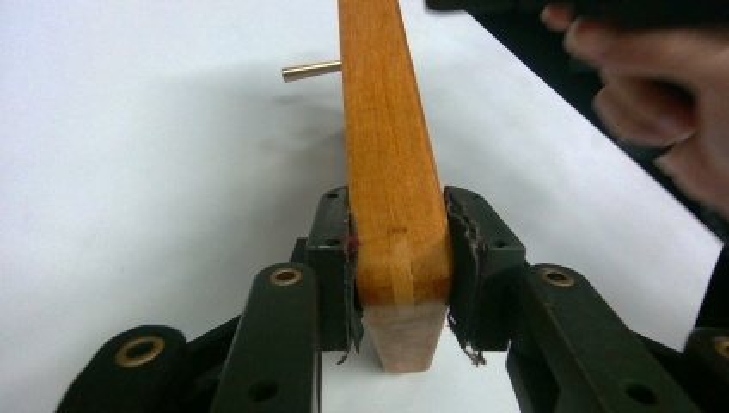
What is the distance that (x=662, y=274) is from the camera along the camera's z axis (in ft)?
0.968

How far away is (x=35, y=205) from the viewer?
0.160m

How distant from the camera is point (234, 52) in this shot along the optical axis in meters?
0.256

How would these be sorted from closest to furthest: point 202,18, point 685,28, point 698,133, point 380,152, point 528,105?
point 380,152 → point 685,28 → point 698,133 → point 202,18 → point 528,105

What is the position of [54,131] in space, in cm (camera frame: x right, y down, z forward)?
(-15.2, -3.7, 18.1)

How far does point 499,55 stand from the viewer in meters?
0.402

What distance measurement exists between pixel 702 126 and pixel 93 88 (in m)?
0.295

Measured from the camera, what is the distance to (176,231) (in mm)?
176

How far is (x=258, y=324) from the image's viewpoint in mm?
60

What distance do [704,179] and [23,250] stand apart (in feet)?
0.993

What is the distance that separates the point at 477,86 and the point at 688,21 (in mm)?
232

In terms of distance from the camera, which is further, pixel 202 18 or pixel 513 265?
pixel 202 18

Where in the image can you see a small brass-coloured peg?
(312, 71)

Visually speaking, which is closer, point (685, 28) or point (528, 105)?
point (685, 28)

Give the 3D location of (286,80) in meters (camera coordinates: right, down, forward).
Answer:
(-0.051, -0.082, 0.241)

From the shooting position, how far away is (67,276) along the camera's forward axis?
0.151 m

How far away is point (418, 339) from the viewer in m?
0.113

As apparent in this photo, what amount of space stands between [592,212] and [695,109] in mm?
167
